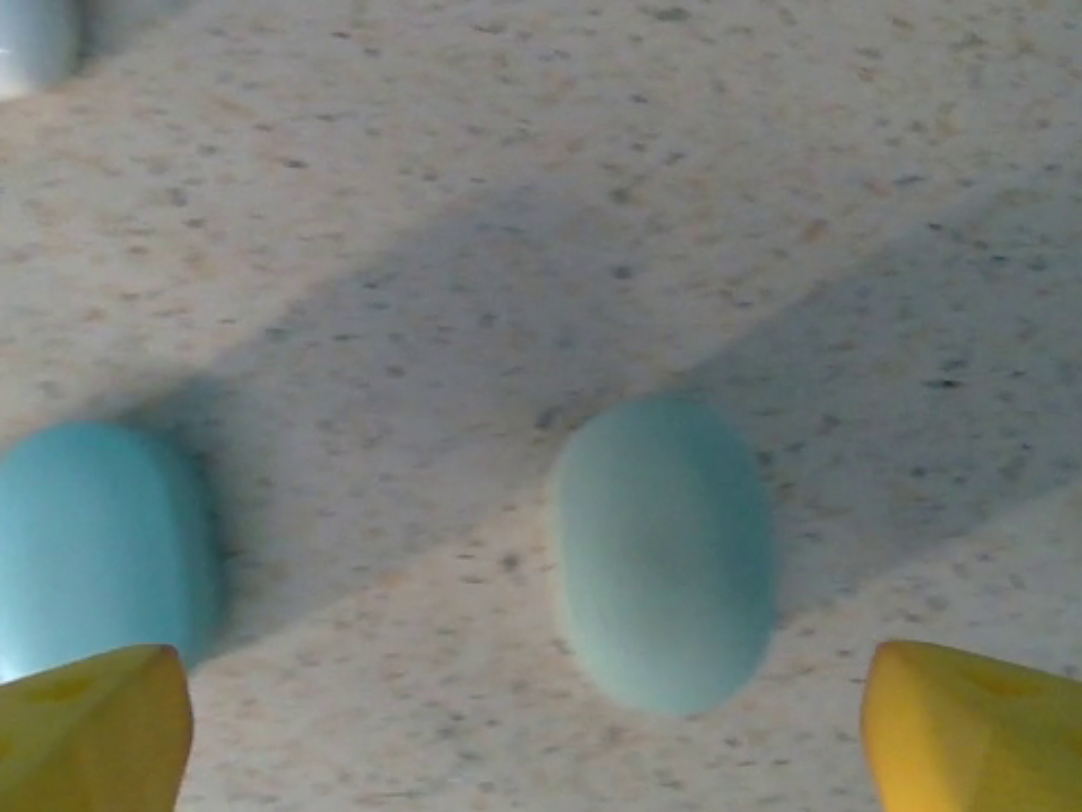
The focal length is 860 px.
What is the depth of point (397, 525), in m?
0.18
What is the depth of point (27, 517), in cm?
16.2
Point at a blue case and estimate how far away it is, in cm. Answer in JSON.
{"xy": [96, 547], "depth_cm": 16.0}
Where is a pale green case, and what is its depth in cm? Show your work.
Location: (660, 549)
Opposite edges: (647, 398), (678, 714)
Size in pixels = √((678 − 647)² + (714 − 398)²) = 318 px
Real size ≈ 5.8 cm
Distance from the camera = focal length × real size / size in pixels = 860 × 5.8 / 318 = 15.7 cm
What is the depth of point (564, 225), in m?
0.19
